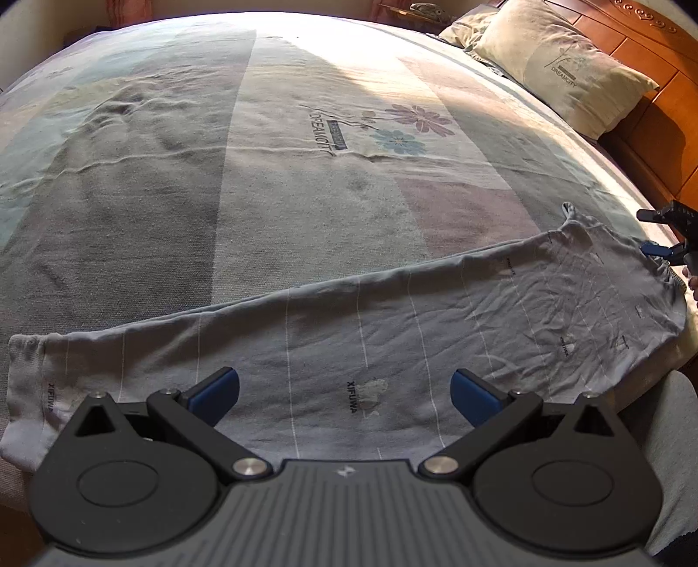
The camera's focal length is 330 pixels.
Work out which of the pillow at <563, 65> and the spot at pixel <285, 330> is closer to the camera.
Closer: the spot at pixel <285, 330>
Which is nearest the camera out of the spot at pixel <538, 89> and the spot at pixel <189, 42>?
Closer: the spot at pixel <189, 42>
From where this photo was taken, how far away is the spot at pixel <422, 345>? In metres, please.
It's about 0.211m away.
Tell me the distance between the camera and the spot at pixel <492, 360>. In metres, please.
The spot at pixel <492, 360> sits about 0.215m away.
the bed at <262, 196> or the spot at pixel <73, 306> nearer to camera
The spot at pixel <73, 306>.
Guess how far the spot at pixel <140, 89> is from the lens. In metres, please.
That's 0.364m.
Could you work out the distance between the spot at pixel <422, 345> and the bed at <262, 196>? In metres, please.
They're about 0.178m apart.
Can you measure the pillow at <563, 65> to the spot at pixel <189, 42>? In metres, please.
The distance is about 1.077m.
